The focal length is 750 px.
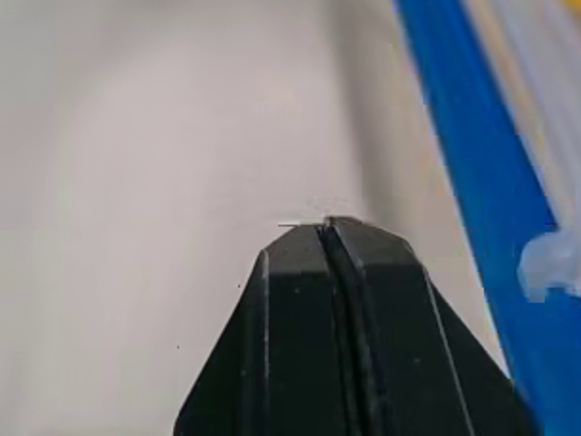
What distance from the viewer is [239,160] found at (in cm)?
21.9

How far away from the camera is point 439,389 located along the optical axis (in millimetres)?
64

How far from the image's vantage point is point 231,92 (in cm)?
23.7

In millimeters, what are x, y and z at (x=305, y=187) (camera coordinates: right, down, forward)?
(4, -9, 206)

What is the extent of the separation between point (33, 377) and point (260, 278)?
0.141 meters

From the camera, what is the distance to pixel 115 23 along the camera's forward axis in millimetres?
278

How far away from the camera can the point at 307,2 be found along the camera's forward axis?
25.0cm

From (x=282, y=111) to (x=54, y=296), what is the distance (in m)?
0.084

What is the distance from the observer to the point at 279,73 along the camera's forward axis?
235 millimetres

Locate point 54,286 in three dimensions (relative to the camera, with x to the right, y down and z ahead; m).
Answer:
(-0.067, 0.019, 0.212)

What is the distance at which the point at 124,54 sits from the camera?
10.46 inches

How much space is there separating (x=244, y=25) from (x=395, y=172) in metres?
0.088

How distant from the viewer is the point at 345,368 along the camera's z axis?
0.066 meters

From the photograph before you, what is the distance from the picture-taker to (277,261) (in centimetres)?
7.8

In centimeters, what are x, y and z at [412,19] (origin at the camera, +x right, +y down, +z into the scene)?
(2.4, -4.0, 14.9)
